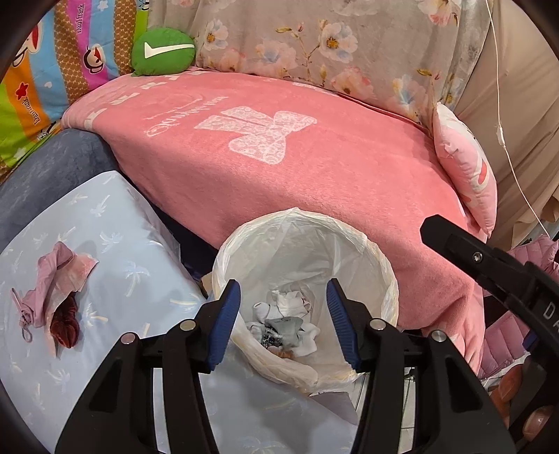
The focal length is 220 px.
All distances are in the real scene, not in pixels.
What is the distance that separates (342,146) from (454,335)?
0.50 meters

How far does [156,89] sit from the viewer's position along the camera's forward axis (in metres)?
0.55

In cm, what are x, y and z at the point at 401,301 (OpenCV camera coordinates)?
(24.2, 15.0, 37.9)

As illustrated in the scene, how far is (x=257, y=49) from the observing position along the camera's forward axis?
27.17 inches

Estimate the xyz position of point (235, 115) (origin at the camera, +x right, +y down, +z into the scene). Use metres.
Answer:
(-0.118, -0.273, 0.457)

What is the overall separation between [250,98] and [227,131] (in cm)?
25.0

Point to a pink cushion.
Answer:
(467, 166)

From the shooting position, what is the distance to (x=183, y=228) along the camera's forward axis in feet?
1.75

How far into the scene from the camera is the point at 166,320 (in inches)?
8.05

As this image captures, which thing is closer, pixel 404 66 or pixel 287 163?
pixel 287 163

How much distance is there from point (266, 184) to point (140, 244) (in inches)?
8.48

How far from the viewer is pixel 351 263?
13.41 inches

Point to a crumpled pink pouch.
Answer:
(58,275)

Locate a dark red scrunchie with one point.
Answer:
(67, 322)

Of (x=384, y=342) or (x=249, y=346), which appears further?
(x=249, y=346)

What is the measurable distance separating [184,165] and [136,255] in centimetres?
19.7

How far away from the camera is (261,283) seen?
0.42 m

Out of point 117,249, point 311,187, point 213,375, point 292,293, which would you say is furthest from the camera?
point 292,293

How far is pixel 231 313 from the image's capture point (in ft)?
0.33

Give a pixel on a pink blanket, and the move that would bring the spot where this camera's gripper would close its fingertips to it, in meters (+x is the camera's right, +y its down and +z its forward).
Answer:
(314, 166), offset (0.055, -0.147, 0.247)

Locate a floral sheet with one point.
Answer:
(314, 37)

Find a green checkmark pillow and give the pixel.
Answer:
[163,50]

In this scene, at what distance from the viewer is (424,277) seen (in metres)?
0.32
